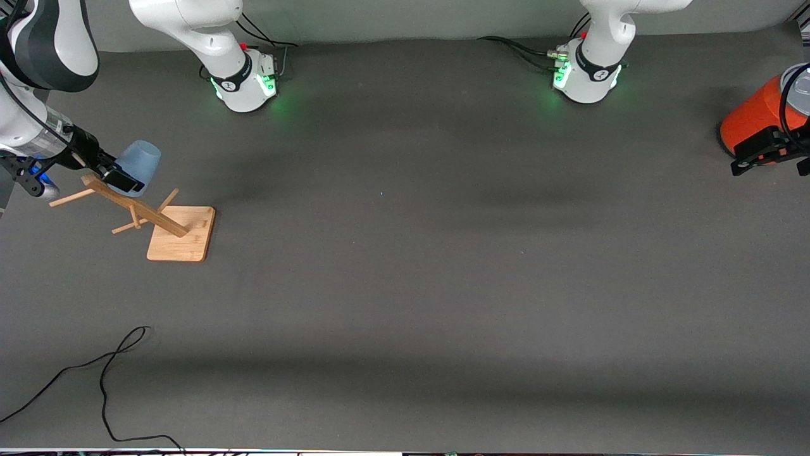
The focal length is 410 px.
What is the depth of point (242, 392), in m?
0.98
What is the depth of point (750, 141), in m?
0.55
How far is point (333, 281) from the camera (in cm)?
107.2
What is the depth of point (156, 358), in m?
1.02
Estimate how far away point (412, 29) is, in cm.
131.6
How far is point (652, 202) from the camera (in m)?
1.11
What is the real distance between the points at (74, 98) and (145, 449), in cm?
109.4
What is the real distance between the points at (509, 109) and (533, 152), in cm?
15.6
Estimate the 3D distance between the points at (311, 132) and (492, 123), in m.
0.54
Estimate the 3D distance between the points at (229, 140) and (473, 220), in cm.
76.0
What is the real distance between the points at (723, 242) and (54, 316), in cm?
174.1
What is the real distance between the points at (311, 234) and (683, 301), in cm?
95.8
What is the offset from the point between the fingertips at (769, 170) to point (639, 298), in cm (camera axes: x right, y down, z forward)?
4.4, 25.9, 41.3
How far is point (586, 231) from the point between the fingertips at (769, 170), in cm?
49.5
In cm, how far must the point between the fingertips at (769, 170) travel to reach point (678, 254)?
49.9
